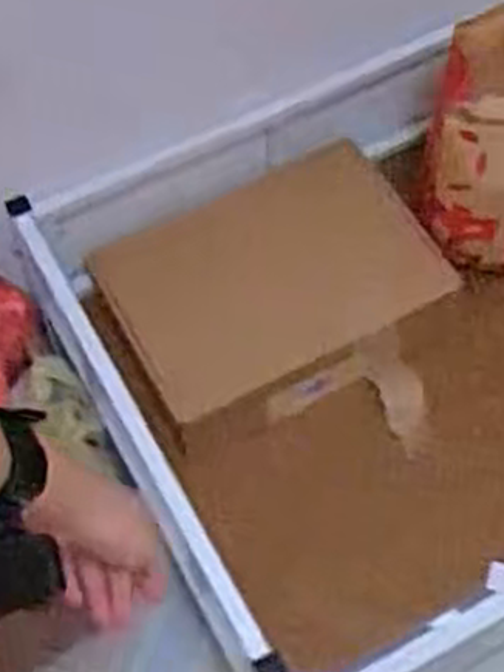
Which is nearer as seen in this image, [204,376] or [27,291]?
[27,291]

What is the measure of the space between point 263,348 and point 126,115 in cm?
63.8

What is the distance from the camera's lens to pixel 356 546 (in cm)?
133.2

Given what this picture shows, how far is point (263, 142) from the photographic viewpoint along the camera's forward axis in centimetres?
130.1

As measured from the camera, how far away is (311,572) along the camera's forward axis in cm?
134.0

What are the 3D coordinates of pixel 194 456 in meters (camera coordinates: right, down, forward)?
(-0.063, 0.130, 1.336)

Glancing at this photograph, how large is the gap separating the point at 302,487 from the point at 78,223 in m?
0.373

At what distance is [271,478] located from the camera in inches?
52.38

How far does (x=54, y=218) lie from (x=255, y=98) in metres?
0.247

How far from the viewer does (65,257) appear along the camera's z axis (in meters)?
1.331

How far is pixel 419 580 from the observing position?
4.356 feet

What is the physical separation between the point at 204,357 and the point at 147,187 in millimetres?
558

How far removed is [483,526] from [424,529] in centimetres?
6.3

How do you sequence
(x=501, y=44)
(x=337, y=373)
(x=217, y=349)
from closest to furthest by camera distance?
(x=501, y=44) < (x=337, y=373) < (x=217, y=349)

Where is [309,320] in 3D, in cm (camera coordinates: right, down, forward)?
(8.4, -2.3, 176.9)

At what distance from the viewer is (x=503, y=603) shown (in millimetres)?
1204

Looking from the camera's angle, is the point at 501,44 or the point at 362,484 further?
the point at 362,484

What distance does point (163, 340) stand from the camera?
1821mm

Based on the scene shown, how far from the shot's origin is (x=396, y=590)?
1.333 meters

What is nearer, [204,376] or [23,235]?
[23,235]

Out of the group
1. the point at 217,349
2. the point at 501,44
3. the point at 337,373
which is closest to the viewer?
the point at 501,44

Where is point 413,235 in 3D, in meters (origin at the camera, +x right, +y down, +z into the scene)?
(0.222, -0.138, 1.668)

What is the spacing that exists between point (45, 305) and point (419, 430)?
1.372ft
